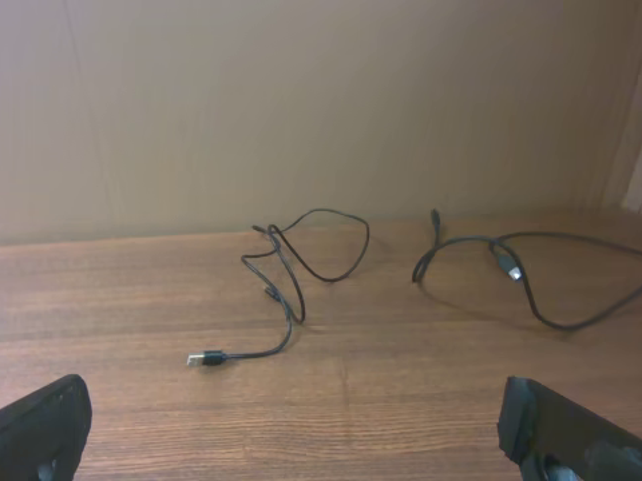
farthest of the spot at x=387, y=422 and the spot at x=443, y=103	The spot at x=443, y=103.
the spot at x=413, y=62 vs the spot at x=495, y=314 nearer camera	The spot at x=495, y=314.
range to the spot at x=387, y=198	63.8 cm.
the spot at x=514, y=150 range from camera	62.5 cm.
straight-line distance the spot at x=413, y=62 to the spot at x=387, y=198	18.7 cm.
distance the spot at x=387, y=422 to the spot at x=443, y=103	43.2 cm.
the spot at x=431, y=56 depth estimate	55.8 cm.
